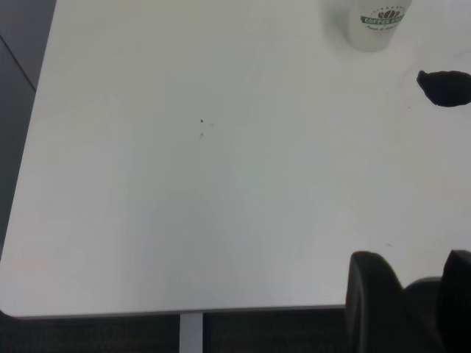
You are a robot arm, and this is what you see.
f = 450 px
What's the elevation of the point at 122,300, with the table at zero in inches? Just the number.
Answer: 0.0
